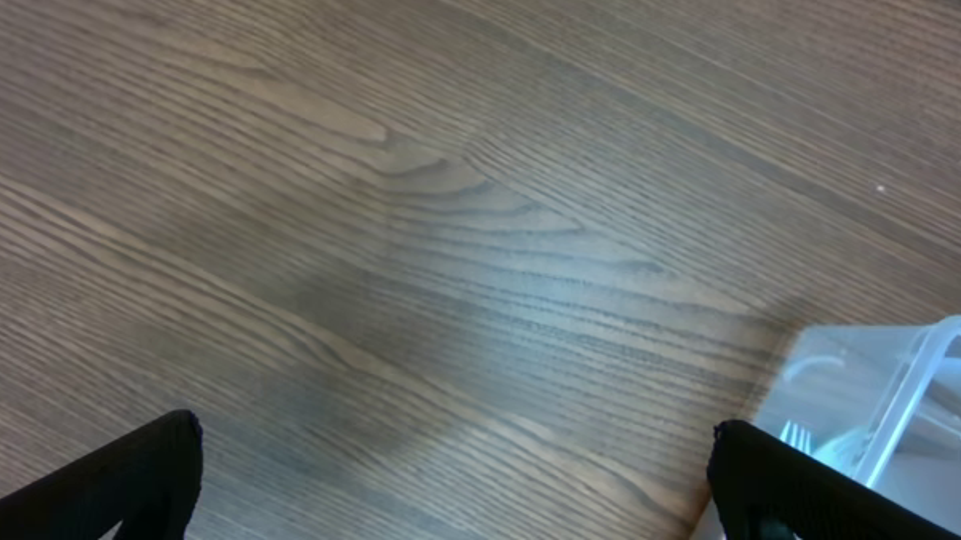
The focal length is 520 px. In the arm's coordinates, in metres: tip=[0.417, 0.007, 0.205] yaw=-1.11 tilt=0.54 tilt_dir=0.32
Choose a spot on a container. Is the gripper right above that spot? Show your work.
Container: at (872, 382)
Spot straight below the gripper: (427, 340)
Error right in the image: about 0.208 m
Error up in the image: about -0.013 m
Image right, in the arm's axes = (cos(yaw), sin(yaw)) = (cos(-1.11), sin(-1.11)) = (0.445, -0.896)
Image up, in the arm's axes = (-sin(yaw), cos(yaw)) = (0.896, 0.445)
Move = error right * image right + error up * image up = 0.208 * (0.445, -0.896) + (-0.013) * (0.896, 0.445) = (0.081, -0.192) m
Target = tip + move = (0.417, 0.007) + (0.081, -0.192) = (0.498, -0.185) m
Distance to move = sqrt(0.081^2 + (-0.192)^2) = 0.208 m
Lined up (within 0.02 m)? 0.208 >= 0.02, so no
